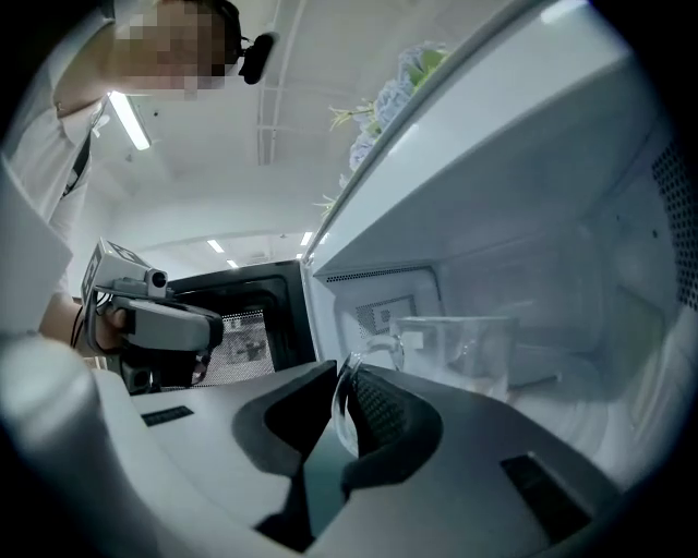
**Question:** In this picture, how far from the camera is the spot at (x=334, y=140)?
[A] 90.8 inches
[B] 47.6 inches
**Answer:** [A] 90.8 inches

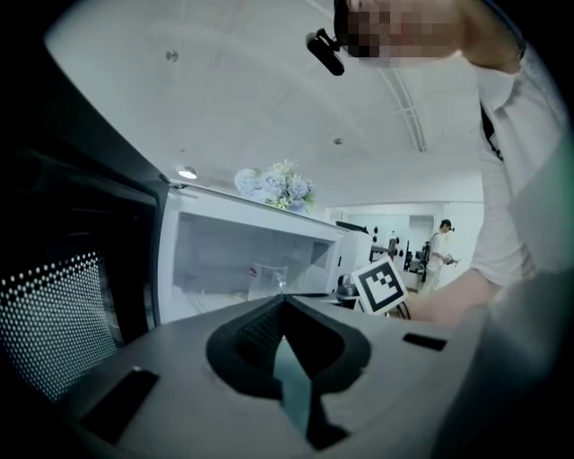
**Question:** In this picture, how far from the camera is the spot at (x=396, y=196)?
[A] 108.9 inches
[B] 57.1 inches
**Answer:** [A] 108.9 inches

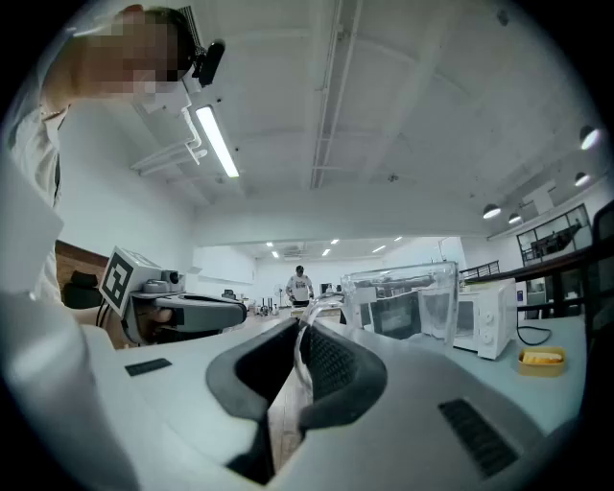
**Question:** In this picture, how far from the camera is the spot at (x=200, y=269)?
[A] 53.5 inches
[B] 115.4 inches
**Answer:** [B] 115.4 inches

